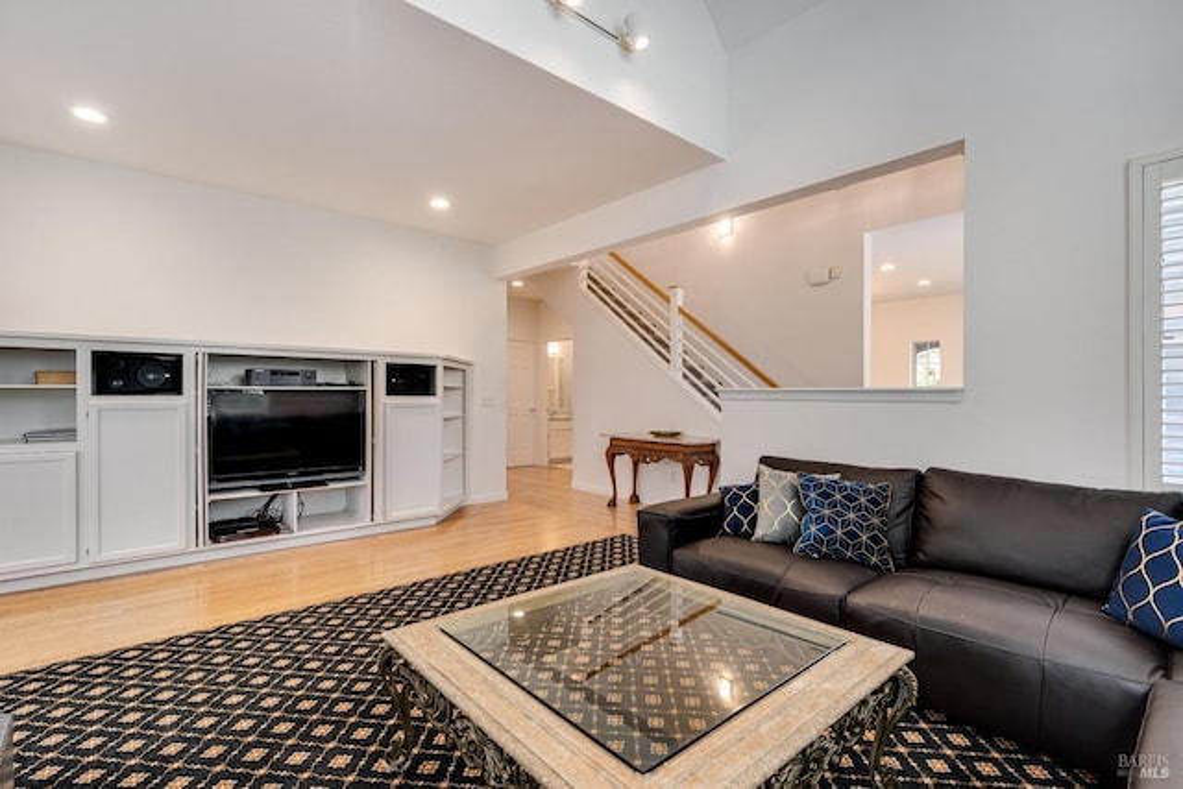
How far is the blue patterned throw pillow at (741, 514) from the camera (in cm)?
298.4
